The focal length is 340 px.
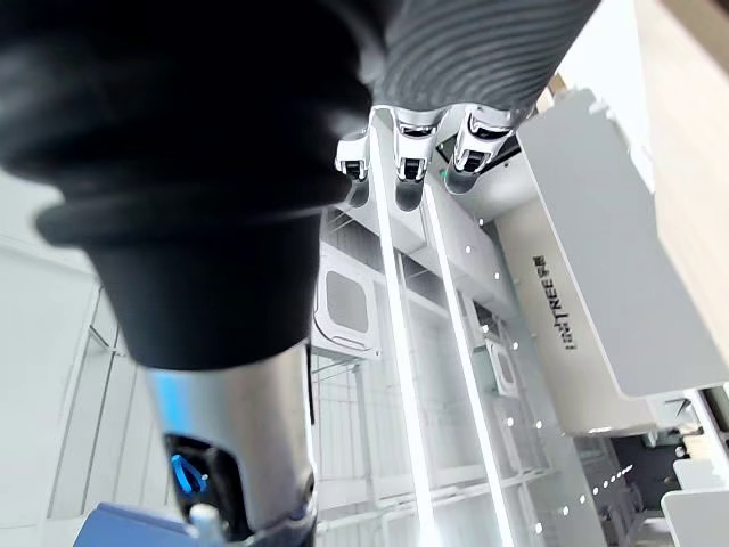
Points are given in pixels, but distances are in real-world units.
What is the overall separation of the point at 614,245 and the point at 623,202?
0.108 metres

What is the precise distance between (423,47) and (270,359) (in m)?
0.076

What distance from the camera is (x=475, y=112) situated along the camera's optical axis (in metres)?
0.107

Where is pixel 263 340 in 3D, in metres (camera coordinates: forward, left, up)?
(0.060, 0.016, -0.009)

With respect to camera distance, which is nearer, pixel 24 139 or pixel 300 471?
pixel 24 139

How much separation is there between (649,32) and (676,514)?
110.3cm

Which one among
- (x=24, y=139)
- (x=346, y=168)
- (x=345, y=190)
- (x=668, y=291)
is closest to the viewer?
(x=24, y=139)

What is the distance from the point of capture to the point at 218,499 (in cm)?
6.0

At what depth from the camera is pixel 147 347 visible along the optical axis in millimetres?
62

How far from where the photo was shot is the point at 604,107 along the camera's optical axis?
0.797m

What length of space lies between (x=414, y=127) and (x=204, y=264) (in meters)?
0.110

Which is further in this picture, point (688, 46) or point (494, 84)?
point (688, 46)

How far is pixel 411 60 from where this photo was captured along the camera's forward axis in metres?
0.081

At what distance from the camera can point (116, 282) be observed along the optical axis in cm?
5.7

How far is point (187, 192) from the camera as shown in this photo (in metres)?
0.052

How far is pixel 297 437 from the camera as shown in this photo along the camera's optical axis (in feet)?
0.237

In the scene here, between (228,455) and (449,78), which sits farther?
(449,78)

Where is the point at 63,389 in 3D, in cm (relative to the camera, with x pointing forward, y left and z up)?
(136.8, 117.0, -40.9)

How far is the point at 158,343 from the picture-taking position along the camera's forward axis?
6.0cm

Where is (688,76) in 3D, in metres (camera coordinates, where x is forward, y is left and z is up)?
(0.177, -0.180, 0.113)

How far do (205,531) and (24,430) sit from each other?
1.766 metres

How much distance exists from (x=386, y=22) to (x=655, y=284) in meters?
0.880

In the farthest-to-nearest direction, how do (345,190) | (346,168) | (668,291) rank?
(668,291), (346,168), (345,190)
